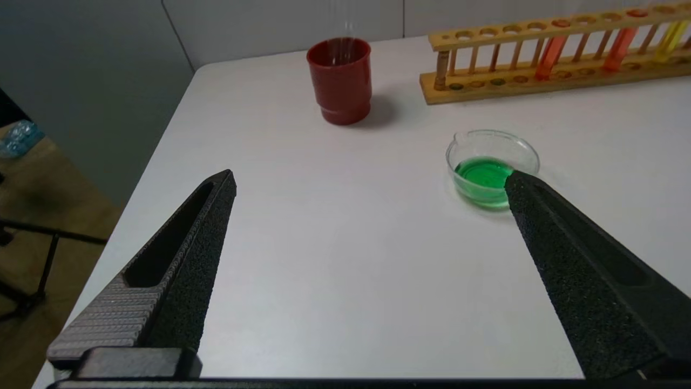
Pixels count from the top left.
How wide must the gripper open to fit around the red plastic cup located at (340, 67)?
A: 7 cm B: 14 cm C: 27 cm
A

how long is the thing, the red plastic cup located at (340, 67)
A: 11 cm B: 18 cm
A

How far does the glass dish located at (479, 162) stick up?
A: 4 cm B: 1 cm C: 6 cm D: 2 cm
A

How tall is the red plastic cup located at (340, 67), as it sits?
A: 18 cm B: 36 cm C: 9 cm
C

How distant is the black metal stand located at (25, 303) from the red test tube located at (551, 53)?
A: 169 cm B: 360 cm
A

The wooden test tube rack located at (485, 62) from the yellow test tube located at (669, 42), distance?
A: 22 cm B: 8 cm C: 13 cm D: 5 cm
A

